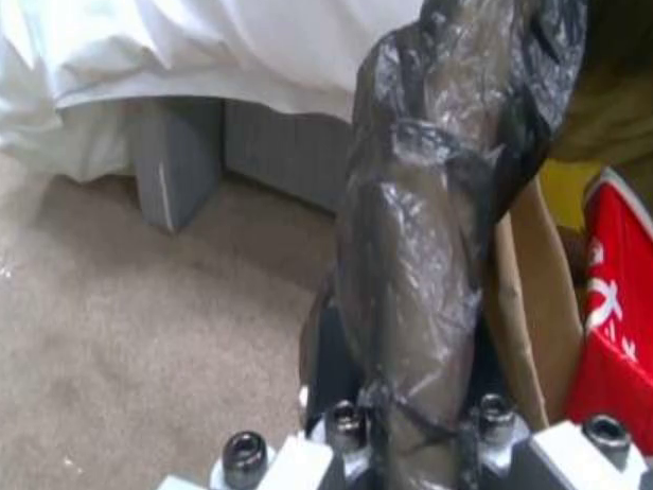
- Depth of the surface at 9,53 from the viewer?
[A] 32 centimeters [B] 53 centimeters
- B
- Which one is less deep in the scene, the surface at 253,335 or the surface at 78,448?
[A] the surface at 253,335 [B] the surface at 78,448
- B
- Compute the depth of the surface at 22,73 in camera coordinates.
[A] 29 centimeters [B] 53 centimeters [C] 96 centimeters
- B
